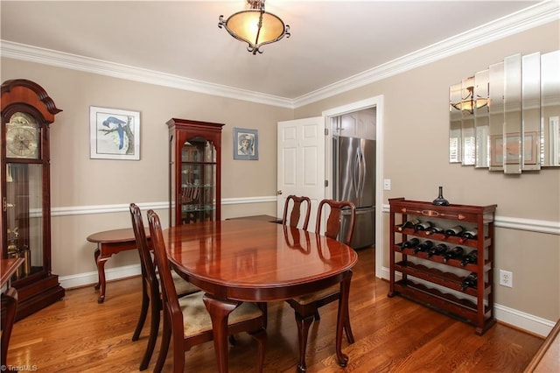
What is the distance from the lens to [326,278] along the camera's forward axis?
1315mm

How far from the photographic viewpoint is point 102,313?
2.40 metres

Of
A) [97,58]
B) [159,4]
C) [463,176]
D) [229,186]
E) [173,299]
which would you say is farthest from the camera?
[229,186]

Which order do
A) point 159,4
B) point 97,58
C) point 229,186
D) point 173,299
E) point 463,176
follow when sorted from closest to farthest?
point 173,299 → point 159,4 → point 463,176 → point 97,58 → point 229,186

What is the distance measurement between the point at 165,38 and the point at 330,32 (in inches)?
58.7

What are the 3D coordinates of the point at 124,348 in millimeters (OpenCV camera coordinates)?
(-1078, 1126, 1891)

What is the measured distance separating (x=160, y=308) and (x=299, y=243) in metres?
0.97

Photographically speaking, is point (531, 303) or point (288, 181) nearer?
point (531, 303)

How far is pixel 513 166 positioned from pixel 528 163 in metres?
0.09

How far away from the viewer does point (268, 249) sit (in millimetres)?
1691

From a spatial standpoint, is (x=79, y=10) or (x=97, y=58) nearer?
(x=79, y=10)

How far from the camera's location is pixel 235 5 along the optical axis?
2043 millimetres

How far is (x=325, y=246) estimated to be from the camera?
179 cm

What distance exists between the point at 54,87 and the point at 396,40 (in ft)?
11.2

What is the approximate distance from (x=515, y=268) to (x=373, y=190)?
2.51 meters

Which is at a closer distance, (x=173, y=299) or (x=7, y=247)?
(x=173, y=299)

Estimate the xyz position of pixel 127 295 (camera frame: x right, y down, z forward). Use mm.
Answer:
(-1544, 1102, 2756)

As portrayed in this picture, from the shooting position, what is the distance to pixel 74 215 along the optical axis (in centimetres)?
293

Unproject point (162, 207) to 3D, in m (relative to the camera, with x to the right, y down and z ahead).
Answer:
(-1.49, 0.26, 3.45)

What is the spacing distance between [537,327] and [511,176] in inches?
45.9

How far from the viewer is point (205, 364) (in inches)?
68.7

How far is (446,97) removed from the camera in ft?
8.42

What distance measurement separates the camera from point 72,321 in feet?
7.37
